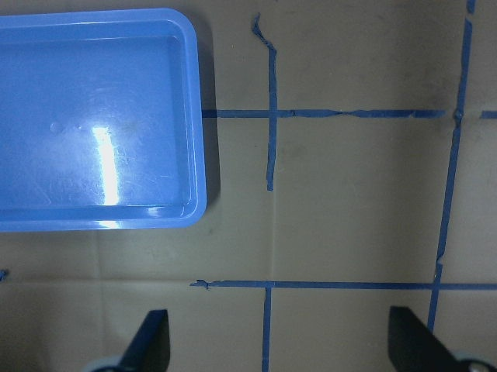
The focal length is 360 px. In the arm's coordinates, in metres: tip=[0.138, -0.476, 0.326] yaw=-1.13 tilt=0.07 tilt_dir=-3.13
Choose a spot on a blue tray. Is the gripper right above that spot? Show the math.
Blue tray: pixel (102, 143)
Where the gripper would land: (266, 190)
Error right in the image ≈ -0.217 m
Error up in the image ≈ 0.068 m
Image right, in the arm's axes = (cos(yaw), sin(yaw)) = (cos(-1.13), sin(-1.13)) = (0.427, -0.904)
Image up, in the arm's axes = (-sin(yaw), cos(yaw)) = (0.904, 0.427)
Move = error right × image right + error up × image up = -0.217 × (0.427, -0.904) + 0.068 × (0.904, 0.427) = (-0.031, 0.225) m
New position = tip + move = (0.138, -0.476) + (-0.031, 0.225) = (0.107, -0.251) m
Distance to move = √((-0.031)² + 0.225²) = 0.227 m
Lined up (within 0.02 m)? 0.227 ≥ 0.02, so no
